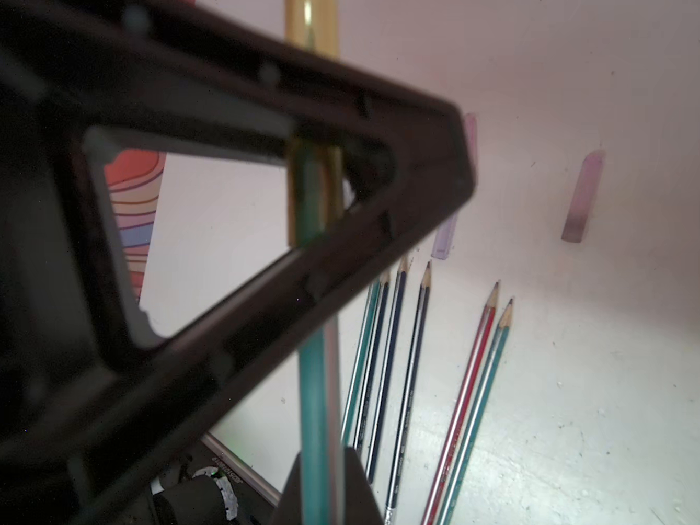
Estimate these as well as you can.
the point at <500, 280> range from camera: 240 mm
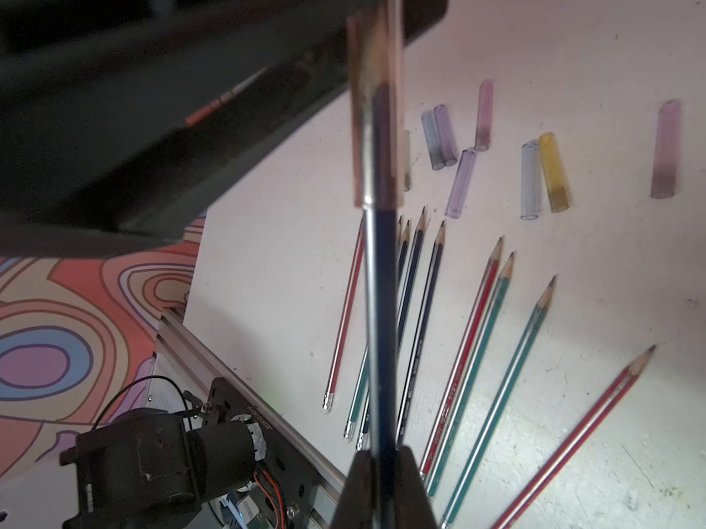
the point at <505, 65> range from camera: 247 mm
